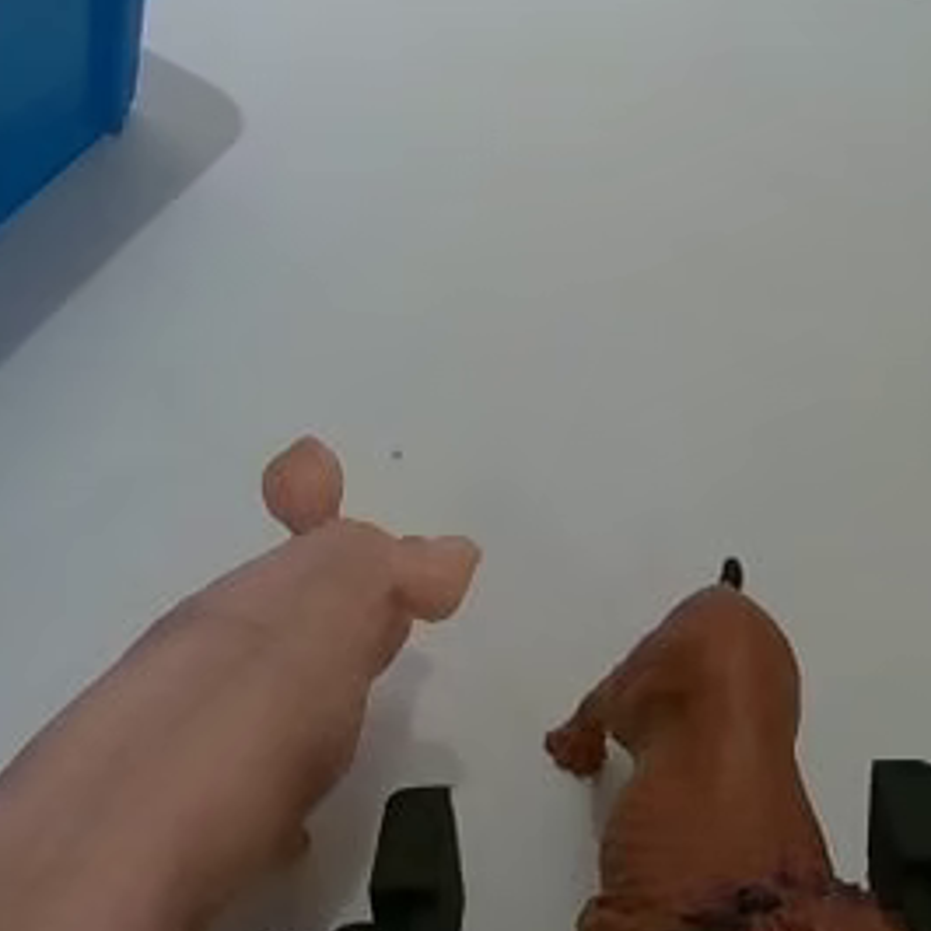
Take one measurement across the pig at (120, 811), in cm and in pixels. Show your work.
Actual size ≈ 2.8 cm
Opposite edges: (29, 746), (237, 894)
Size in pixels = √((237 - 29)² + (894 - 746)²) = 255 px
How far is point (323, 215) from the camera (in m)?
0.281
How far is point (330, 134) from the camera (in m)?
0.299
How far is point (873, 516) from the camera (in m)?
0.270
